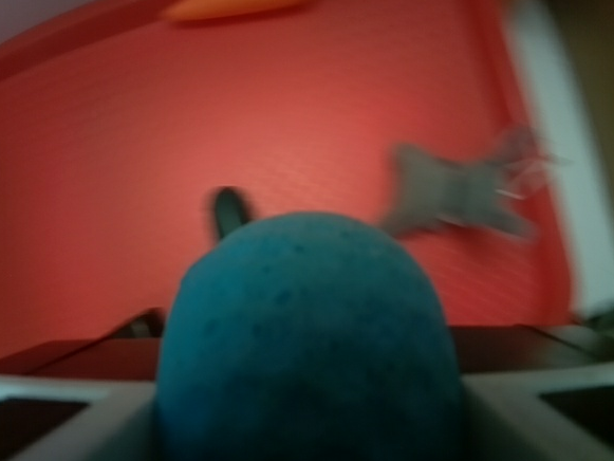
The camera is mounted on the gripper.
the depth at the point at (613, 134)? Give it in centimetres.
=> 20.7 cm, roughly.
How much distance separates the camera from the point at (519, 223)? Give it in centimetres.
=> Looks like 17.3 cm.
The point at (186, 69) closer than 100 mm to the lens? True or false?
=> False
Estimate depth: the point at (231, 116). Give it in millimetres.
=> The camera is 220 mm from the point at (231, 116).
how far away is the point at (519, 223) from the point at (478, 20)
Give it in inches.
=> About 5.4 in apart.
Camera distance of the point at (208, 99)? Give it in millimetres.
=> The depth is 221 mm.
